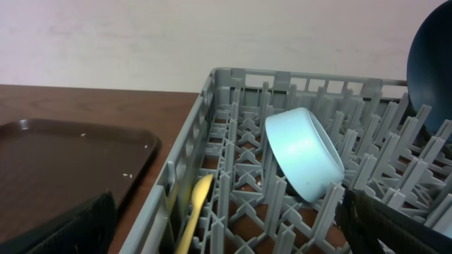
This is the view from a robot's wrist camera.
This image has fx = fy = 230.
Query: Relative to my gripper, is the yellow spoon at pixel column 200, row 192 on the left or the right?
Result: Left.
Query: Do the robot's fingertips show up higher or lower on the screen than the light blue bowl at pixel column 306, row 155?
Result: Lower.
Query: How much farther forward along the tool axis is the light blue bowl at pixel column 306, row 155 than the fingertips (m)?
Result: Roughly 0.133 m.
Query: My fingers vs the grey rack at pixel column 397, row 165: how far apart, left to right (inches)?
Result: 11.1 in right.
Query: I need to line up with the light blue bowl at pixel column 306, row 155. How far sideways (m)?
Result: 0.086 m right.
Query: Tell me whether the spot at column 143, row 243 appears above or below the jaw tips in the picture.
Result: Below.
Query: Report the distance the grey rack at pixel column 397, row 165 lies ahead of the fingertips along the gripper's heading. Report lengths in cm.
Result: Roughly 23.9 cm.
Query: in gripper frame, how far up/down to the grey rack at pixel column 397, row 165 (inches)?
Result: 5.5 in down.
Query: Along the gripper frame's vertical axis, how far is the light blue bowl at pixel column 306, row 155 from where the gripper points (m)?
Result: 0.056 m down.
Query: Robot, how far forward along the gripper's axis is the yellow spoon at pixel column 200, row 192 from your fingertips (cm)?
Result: Roughly 14.9 cm.
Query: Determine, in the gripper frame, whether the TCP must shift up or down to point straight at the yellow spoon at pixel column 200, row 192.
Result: Down.
